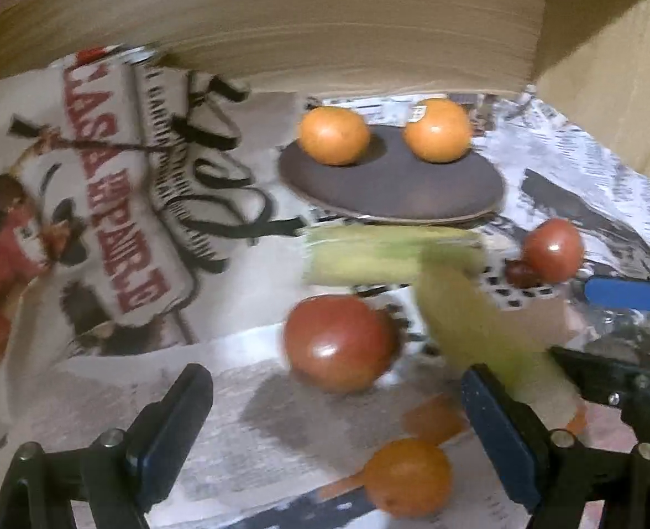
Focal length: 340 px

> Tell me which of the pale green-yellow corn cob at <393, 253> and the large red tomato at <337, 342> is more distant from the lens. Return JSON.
{"answer": "pale green-yellow corn cob"}
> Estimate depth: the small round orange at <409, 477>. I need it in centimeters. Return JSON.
{"answer_cm": 10.1}
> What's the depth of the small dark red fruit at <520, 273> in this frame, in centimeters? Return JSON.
{"answer_cm": 19.9}
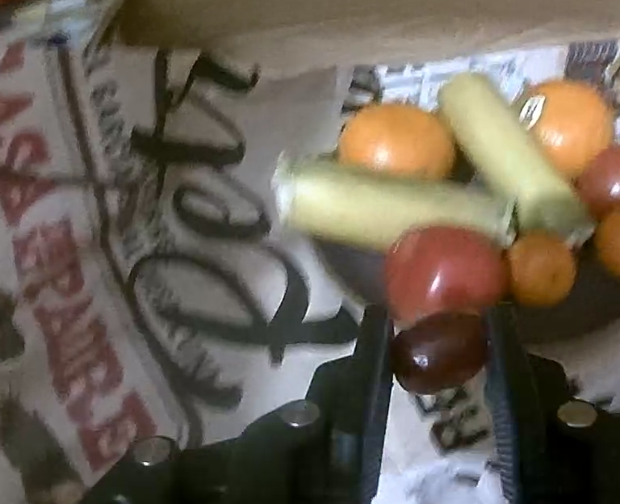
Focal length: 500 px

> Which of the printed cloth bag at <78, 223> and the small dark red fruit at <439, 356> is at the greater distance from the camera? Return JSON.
{"answer": "printed cloth bag"}
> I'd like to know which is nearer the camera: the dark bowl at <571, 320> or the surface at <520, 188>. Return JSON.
{"answer": "dark bowl at <571, 320>"}
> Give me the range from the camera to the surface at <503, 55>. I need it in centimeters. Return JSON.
{"answer_cm": 35.3}
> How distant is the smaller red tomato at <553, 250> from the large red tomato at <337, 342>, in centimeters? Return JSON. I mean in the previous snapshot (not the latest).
{"answer_cm": 15.8}
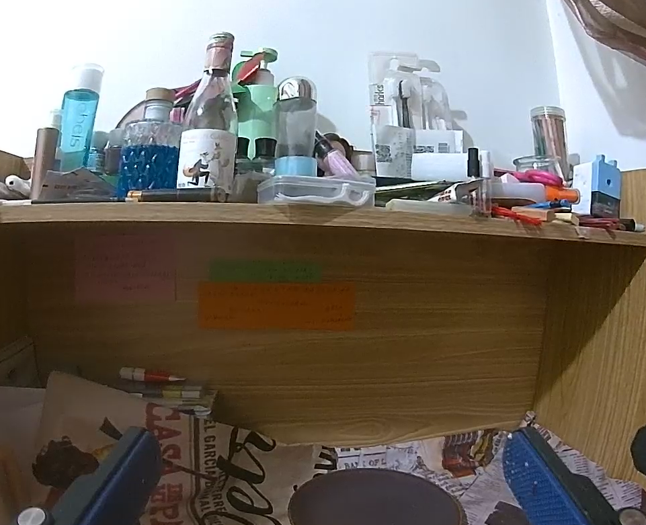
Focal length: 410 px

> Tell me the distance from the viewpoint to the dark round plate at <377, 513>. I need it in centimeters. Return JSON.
{"answer_cm": 41.6}
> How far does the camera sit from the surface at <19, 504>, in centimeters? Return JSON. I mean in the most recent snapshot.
{"answer_cm": 29.5}
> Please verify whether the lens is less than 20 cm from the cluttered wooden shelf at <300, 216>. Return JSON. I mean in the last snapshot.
{"answer": false}
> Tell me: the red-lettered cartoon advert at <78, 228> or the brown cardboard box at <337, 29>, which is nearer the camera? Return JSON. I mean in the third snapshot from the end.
{"answer": "red-lettered cartoon advert"}
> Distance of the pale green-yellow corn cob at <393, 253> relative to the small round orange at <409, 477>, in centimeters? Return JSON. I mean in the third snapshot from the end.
{"answer_cm": 11.4}
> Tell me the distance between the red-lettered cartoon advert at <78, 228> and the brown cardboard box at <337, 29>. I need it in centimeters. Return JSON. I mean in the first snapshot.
{"answer_cm": 32.5}
